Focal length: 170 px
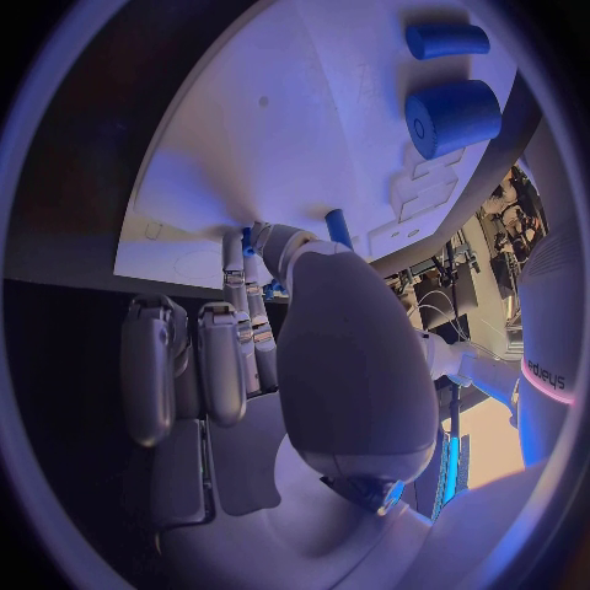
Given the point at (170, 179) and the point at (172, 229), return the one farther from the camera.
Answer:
point at (172, 229)
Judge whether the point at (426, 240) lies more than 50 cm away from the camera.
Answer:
no
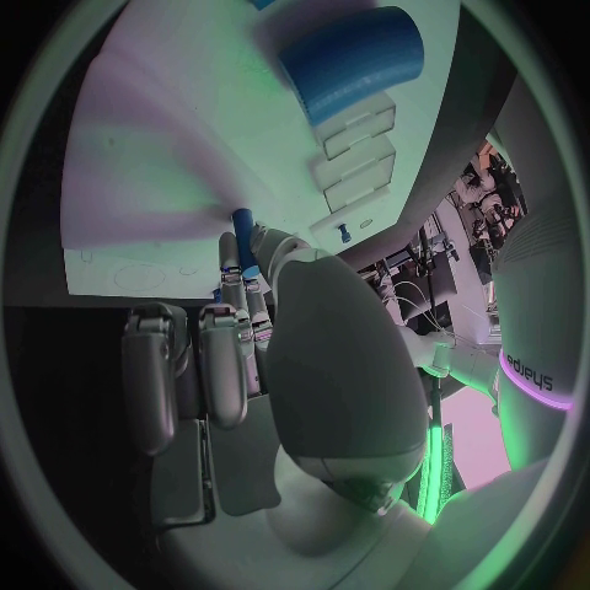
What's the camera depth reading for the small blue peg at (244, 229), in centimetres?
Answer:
13
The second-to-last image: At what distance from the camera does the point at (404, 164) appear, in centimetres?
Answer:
10
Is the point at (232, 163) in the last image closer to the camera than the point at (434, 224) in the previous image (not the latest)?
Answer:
yes
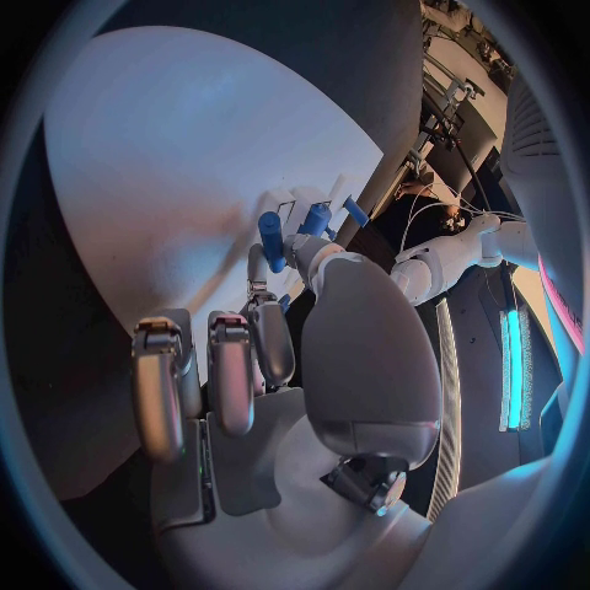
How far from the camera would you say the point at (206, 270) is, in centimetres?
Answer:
11
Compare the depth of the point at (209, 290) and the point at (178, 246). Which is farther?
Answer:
point at (209, 290)
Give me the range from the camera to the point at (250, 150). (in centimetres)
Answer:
7
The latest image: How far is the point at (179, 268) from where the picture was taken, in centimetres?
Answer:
9
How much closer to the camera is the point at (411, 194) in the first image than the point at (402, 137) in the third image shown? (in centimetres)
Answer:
15
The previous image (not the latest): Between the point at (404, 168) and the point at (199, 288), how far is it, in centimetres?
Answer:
31
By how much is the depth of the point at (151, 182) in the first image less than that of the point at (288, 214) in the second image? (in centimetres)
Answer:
10
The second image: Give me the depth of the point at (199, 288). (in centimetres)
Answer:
24
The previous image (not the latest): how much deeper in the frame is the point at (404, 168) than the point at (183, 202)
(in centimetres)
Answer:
5
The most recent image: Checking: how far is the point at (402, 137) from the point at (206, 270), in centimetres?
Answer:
45
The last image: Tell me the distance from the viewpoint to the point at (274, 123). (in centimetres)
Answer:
7
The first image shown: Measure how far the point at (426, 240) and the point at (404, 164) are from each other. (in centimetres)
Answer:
34
